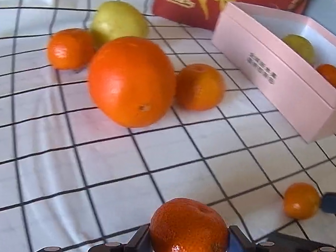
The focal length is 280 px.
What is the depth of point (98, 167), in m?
0.19
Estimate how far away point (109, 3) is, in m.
0.25
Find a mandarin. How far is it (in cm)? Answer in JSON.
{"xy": [189, 241], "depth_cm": 12.4}
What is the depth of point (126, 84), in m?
0.18
